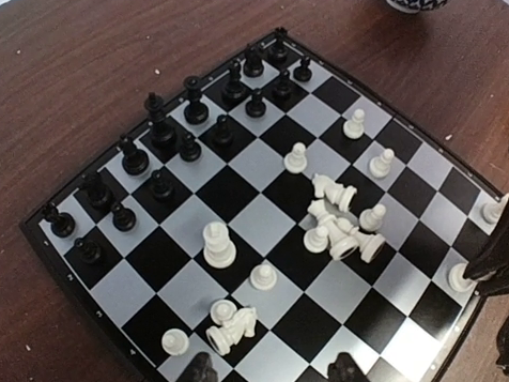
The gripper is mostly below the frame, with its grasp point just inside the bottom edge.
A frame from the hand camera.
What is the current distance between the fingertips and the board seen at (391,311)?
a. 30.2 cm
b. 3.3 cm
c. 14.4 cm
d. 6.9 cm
c. 14.4 cm
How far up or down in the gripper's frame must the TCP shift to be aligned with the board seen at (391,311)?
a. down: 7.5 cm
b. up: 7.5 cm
a. down: 7.5 cm
